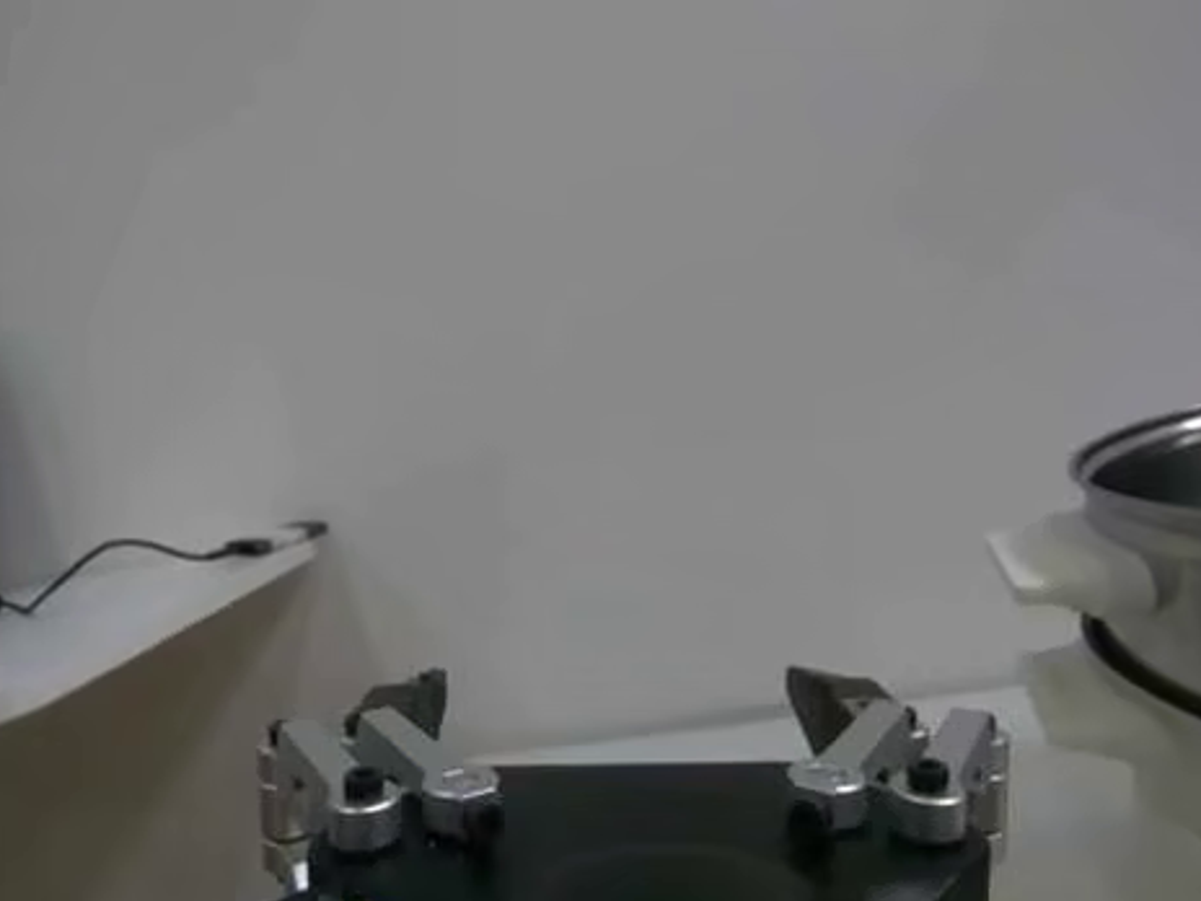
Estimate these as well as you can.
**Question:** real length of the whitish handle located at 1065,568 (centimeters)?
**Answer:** close to 6.6 cm

